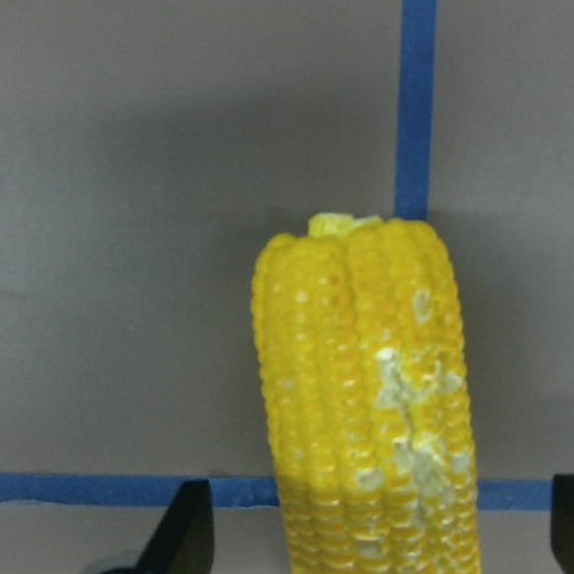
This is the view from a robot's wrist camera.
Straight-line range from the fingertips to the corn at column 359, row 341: 5.3cm.
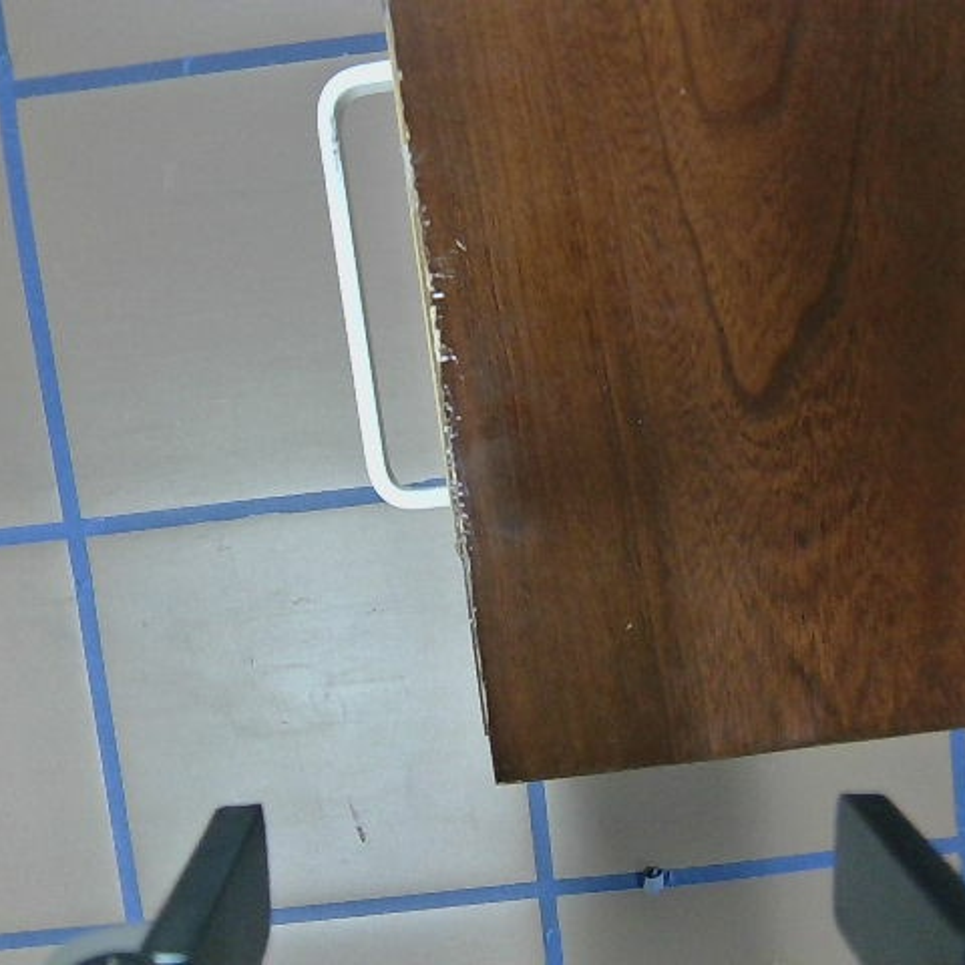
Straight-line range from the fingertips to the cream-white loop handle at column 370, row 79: 28.1cm.
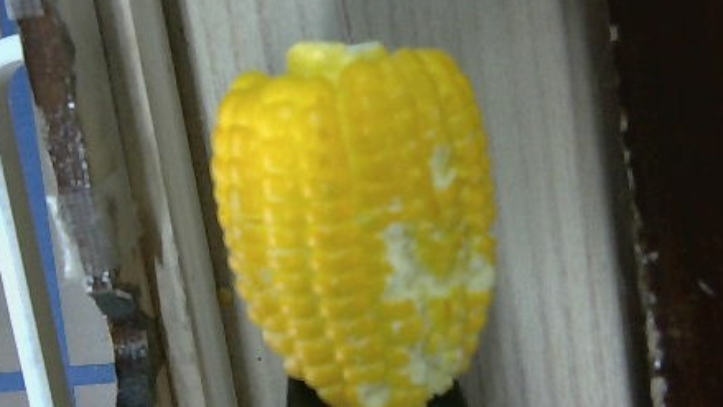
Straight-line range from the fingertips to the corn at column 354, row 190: 6.0cm.
